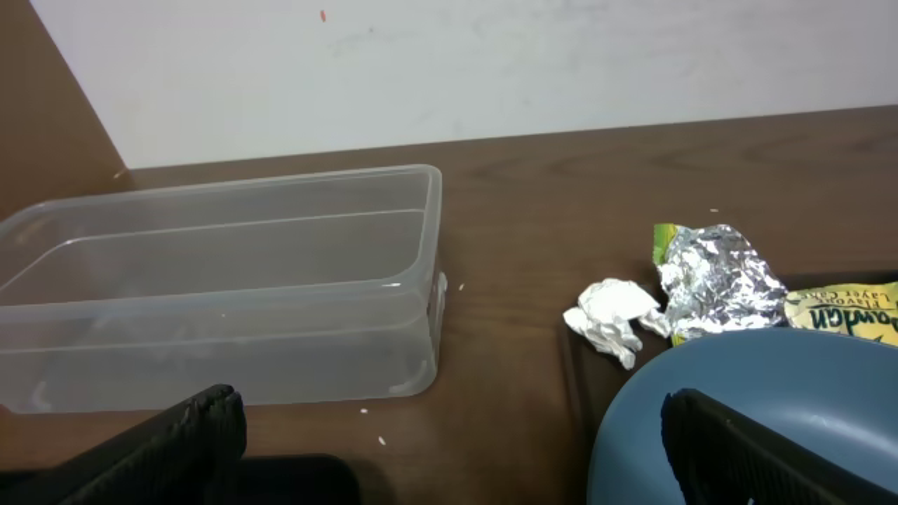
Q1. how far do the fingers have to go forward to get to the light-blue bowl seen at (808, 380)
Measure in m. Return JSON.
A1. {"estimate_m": 0.101}

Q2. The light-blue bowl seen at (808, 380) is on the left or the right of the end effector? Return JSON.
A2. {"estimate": "right"}

